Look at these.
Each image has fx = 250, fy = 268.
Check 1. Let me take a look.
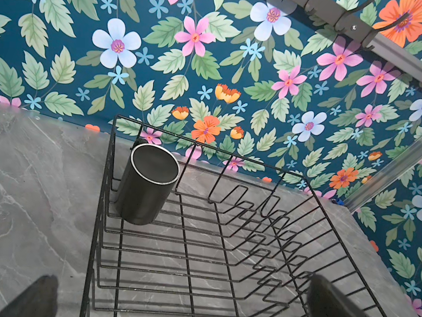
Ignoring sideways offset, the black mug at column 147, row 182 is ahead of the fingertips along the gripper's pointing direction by 236 mm.
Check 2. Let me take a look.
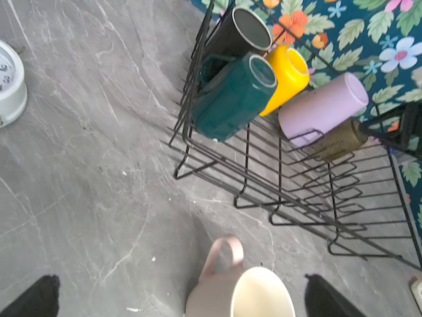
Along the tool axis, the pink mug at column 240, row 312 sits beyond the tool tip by 120 mm.
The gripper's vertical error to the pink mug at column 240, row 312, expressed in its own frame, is 206 mm down.
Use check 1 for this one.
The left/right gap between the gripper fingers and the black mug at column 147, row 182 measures 47 mm to the left.
